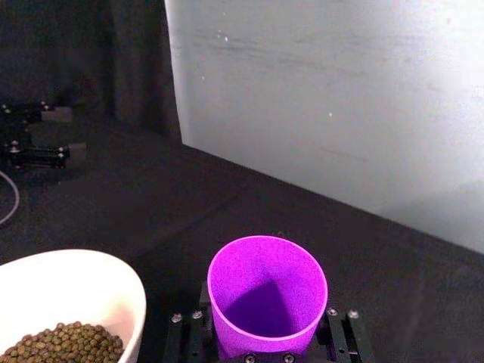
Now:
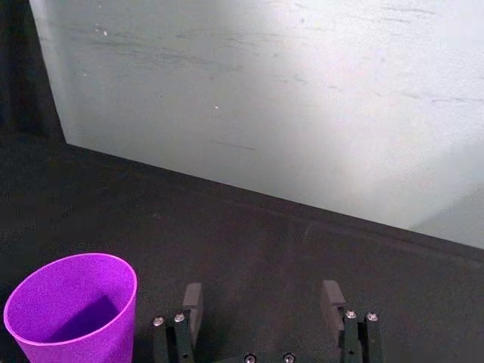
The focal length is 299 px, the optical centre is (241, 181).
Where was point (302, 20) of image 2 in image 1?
[447, 21]
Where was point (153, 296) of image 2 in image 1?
hidden
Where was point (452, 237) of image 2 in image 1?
out of view
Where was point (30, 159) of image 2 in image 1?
[163, 160]
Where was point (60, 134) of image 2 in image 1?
[178, 134]
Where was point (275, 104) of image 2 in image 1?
[399, 114]
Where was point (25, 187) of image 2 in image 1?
[162, 188]
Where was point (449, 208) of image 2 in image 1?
out of view
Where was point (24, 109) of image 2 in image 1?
[151, 108]
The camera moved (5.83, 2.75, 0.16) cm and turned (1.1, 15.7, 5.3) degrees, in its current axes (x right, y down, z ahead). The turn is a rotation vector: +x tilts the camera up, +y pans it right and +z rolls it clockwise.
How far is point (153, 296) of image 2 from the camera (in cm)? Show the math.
Same point in image 1: hidden, so can't triangulate
Depth by eye ≈ 26.8 cm
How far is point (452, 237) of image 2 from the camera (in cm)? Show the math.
Same point in image 1: out of view, so can't triangulate
Depth by eye ≈ 68.0 cm
